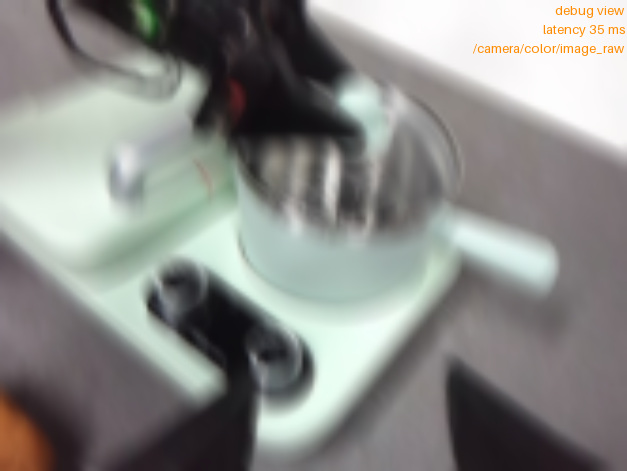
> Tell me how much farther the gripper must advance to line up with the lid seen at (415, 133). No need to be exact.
28 cm more.
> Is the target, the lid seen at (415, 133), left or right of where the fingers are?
I'd say right.
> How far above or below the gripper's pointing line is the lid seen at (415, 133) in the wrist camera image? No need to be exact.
Go 2 cm up.
